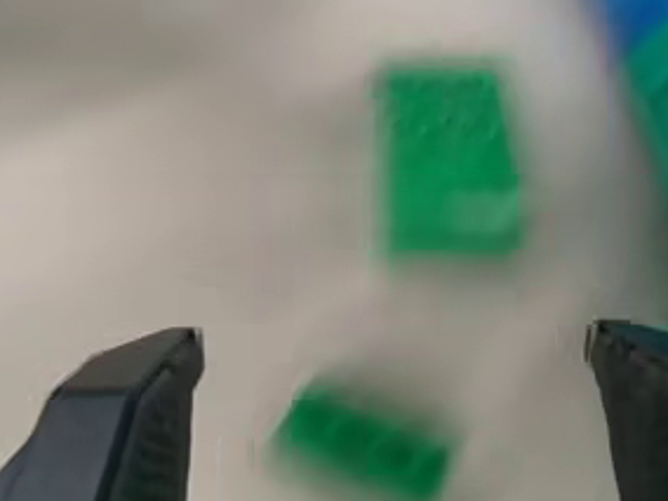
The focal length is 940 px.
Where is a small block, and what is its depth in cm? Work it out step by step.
Location: (363, 445)
Edges: (293, 407), (442, 482)
Size in pixels = √((442 − 293)² + (482 − 407)²) = 167 px
Physical size ≈ 3.2 cm
Depth = focal length × physical size / size in pixels = 940 × 3.2 / 167 = 18.0 cm
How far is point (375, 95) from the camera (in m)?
0.253
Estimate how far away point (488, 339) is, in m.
0.201
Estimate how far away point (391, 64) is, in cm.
26.1
